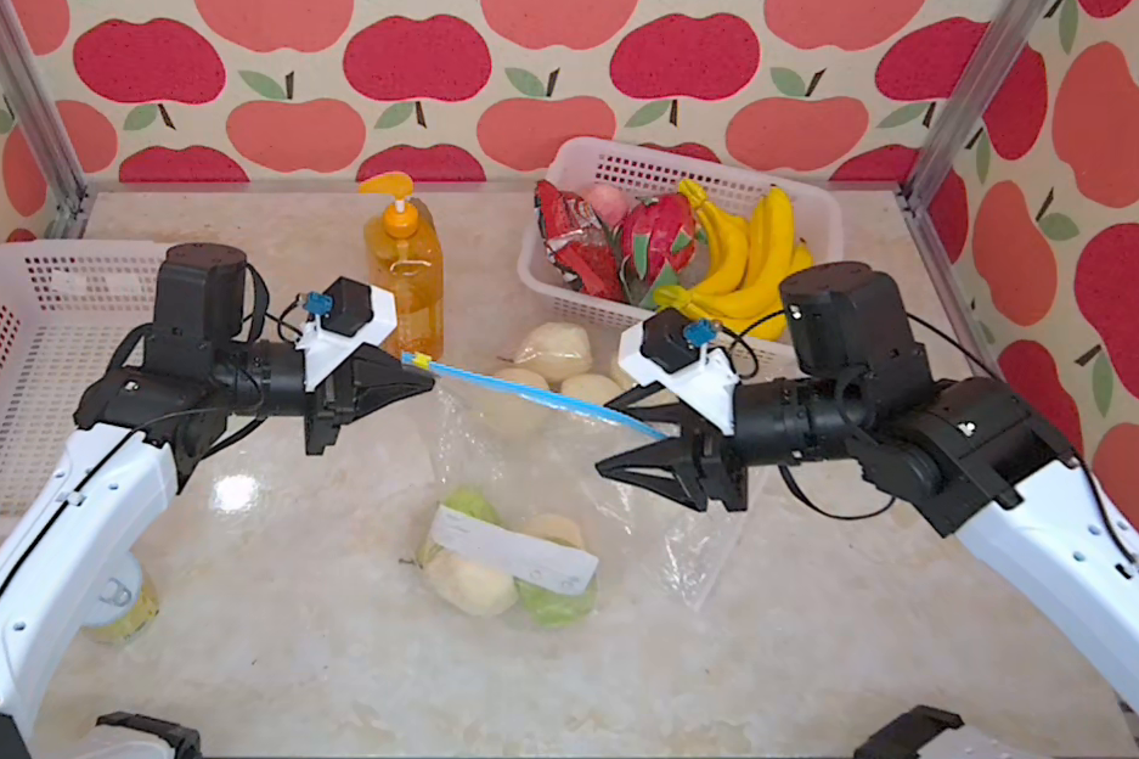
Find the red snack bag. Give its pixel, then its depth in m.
(573, 236), 1.016 m
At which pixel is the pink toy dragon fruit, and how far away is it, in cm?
(663, 245), 106.6 cm
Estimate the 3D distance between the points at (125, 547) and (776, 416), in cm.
41.9
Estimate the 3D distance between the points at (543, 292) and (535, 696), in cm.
40.9
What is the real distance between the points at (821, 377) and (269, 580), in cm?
58.1
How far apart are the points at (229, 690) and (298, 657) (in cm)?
6.8
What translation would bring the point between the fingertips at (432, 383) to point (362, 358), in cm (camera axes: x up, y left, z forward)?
2.4, 5.2, -3.5
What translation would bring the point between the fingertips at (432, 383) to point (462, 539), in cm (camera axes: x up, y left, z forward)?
-13.2, -2.5, 2.1
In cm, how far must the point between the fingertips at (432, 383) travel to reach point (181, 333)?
20.4
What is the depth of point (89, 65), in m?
1.119
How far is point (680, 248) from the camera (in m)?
1.068
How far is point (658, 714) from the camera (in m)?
0.812
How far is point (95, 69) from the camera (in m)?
1.122
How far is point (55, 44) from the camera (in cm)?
109.5
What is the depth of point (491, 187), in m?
1.265
